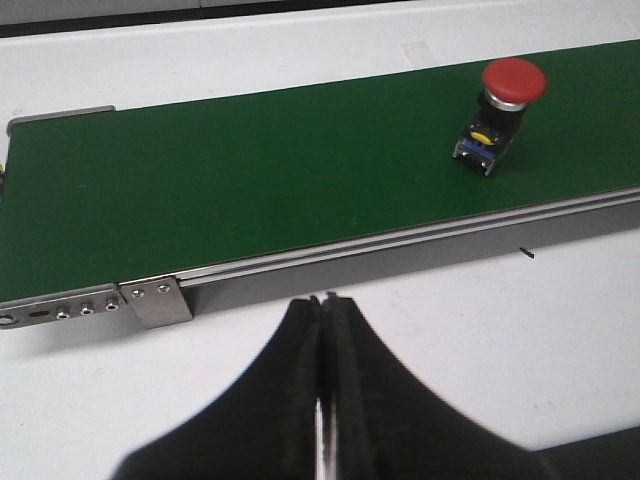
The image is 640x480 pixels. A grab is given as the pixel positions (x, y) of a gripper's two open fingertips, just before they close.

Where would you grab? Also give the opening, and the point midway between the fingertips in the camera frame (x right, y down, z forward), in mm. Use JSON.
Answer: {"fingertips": [[456, 97], [544, 128]], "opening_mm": 59, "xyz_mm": [119, -70, 328]}

